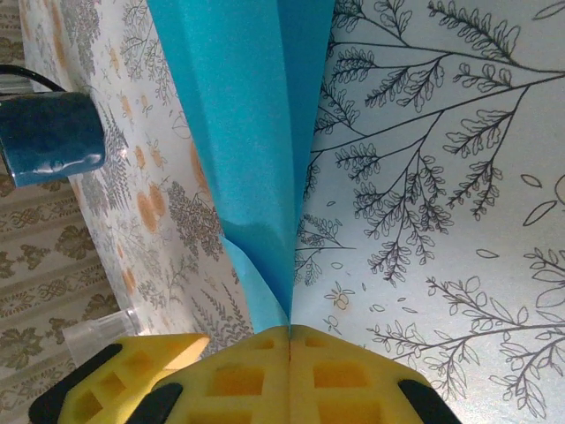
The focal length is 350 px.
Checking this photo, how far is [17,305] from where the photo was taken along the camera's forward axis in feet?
1.92

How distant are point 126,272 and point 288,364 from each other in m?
0.46

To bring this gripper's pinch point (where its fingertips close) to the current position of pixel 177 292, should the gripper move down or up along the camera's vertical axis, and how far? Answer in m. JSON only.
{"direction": "down", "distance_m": 0.041}

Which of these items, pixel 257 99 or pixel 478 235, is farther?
pixel 257 99

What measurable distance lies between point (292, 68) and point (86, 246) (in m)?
0.68

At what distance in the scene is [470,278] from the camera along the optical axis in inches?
4.06

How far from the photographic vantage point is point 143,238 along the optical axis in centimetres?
35.6

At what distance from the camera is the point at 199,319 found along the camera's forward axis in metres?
0.30

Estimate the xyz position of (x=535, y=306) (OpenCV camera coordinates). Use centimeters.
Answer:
(6.7, 2.6, 9.2)

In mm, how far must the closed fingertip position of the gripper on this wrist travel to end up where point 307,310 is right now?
81

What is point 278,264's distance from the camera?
0.480ft

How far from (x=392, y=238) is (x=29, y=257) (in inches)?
27.59

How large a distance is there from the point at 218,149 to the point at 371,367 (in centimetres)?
10.9

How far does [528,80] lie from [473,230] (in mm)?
41

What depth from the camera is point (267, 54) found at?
11.8 centimetres

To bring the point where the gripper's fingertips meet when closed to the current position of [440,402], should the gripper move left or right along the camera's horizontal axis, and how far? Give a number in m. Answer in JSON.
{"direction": "right", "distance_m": 0.024}

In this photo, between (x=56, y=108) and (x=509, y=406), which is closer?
(x=509, y=406)

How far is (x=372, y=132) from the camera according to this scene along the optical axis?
4.48 inches

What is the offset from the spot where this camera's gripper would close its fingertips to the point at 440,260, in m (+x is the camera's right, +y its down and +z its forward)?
(0.048, -0.020, 0.016)

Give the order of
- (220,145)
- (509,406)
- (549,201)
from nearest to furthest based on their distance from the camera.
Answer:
(549,201) < (509,406) < (220,145)

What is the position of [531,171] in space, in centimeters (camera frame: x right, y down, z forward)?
(6.0, -1.0, 8.3)

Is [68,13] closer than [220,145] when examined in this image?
No

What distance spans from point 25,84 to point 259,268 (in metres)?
0.70

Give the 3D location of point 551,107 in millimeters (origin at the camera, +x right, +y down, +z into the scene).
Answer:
(60, -24, 77)

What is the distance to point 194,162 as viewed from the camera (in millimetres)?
217

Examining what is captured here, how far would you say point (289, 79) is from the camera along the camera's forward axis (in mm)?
117

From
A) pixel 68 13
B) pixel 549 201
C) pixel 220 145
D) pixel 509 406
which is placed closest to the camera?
pixel 549 201
